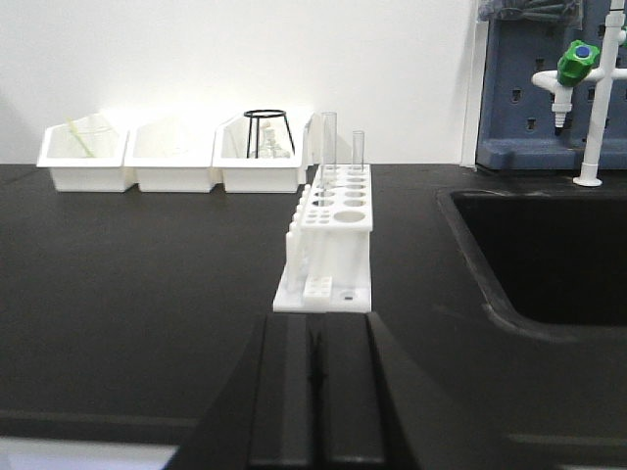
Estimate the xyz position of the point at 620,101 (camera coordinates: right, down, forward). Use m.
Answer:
(0.584, -0.223, 0.926)

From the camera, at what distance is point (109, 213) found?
2.563 feet

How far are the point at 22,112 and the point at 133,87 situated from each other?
26.8cm

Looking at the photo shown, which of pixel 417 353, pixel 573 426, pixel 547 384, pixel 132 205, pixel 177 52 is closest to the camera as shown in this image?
pixel 573 426

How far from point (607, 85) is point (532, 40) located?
0.568ft

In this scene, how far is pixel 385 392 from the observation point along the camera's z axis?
87mm

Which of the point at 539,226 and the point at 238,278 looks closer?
the point at 238,278

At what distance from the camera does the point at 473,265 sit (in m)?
0.575

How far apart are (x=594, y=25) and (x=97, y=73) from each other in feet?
3.182

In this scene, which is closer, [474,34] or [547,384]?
[547,384]

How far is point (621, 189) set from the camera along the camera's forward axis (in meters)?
0.831

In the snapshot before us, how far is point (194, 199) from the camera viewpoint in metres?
0.838

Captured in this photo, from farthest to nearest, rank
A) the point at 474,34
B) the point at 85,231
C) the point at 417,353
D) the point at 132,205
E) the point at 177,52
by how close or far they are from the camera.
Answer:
the point at 177,52
the point at 474,34
the point at 132,205
the point at 85,231
the point at 417,353

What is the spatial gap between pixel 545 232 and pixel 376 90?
1.386 ft

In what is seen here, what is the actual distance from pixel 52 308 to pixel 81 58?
0.706 metres

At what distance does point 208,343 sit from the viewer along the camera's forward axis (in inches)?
17.52

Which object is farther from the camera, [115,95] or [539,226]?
[115,95]

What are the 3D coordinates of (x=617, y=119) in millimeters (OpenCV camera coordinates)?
(585, -190, 937)

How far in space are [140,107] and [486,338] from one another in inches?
34.59

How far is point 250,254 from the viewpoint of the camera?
62.4 centimetres

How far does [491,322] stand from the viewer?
1.525ft

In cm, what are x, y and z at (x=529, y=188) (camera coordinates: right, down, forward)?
(37.7, -5.3, 84.7)

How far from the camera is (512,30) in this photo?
0.901m
